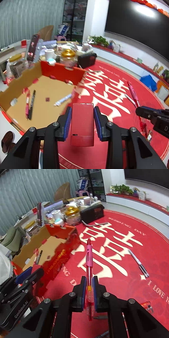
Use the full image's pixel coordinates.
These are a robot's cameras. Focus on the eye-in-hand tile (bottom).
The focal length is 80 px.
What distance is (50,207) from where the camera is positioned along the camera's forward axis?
53.4 centimetres

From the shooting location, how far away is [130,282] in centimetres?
21.0

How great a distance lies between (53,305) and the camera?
6.4 centimetres

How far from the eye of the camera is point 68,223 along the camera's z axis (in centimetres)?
47.9

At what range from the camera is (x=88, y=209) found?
0.411 metres

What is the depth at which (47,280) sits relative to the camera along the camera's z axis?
9.93 inches

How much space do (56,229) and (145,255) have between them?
418 millimetres

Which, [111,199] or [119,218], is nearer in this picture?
[119,218]

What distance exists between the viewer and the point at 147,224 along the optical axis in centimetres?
36.2

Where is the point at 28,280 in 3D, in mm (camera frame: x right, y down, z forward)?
(-96, 44, 110)

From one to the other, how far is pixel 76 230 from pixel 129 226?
281 millimetres

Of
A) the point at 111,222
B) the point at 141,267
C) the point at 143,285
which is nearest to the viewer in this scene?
the point at 143,285

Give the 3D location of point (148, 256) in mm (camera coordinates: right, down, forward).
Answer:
(243, 9, 245)

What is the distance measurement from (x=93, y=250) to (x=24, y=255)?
0.366m

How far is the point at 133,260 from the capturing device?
25.5 centimetres

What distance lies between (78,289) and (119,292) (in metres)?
0.175

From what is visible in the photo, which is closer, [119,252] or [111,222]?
[119,252]
